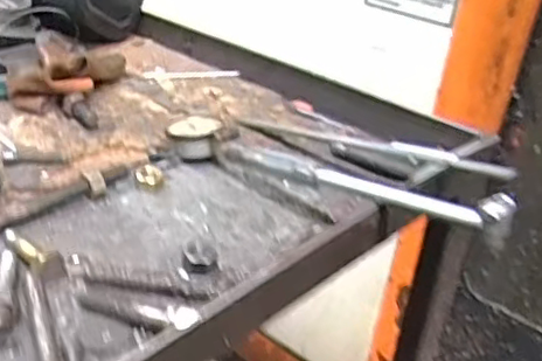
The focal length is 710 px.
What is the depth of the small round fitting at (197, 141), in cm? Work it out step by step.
Edge pixels: (165, 129), (221, 129)
Actual size ~ 5.3 cm
Apparent size = 221 - 165 = 56 px
Depth = focal length * actual size / apparent size = 710 * 5.3 / 56 = 67.2 cm
